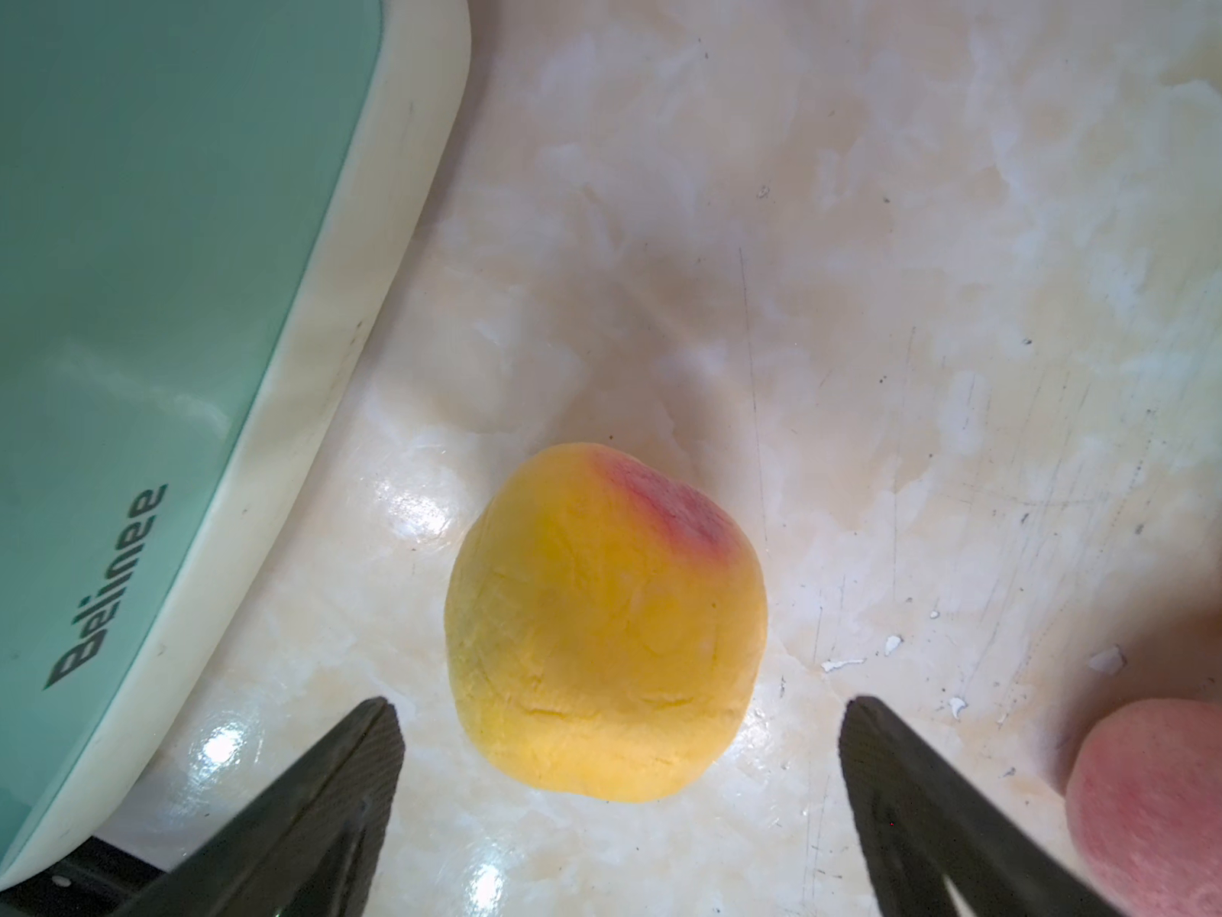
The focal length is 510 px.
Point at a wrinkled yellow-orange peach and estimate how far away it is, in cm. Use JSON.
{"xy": [605, 603], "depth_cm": 9.7}
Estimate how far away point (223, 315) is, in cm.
9.8
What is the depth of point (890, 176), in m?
0.14
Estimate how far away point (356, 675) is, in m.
0.18
